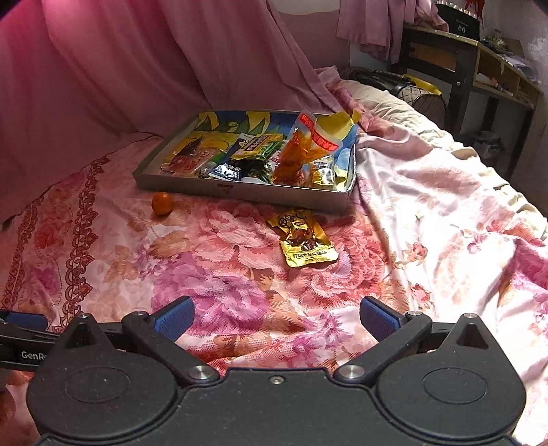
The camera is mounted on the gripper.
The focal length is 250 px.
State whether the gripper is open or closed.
The gripper is open.
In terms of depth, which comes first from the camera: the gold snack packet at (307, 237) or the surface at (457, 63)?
The gold snack packet at (307, 237).
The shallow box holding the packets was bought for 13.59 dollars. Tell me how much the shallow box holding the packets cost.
The shallow box cost 13.59 dollars.
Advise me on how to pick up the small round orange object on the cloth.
Close the fingers gently around its sides, as it could roll away or be squashed.
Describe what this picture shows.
A black two-fingered gripper reaches over a pink floral cloth holding a shallow box of shiny packets, with a gold packet and a small round orange object lying outside it.
